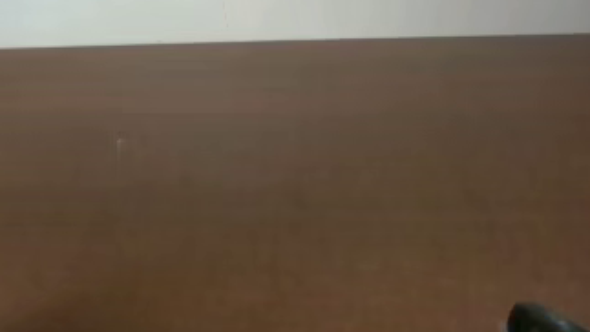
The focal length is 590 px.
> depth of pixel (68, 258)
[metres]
0.354
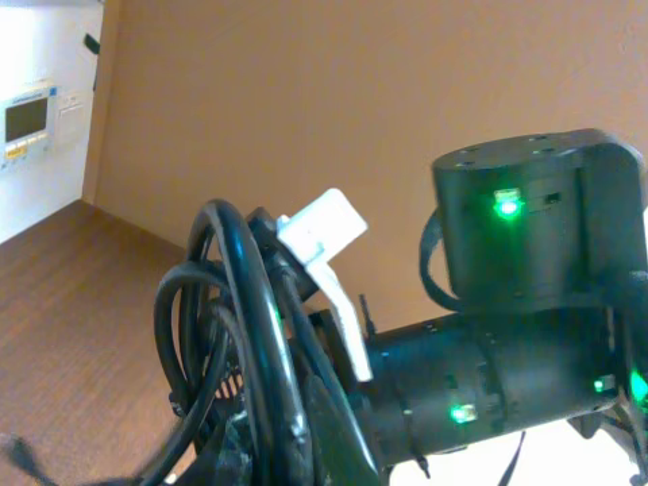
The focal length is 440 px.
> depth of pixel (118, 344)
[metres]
0.622
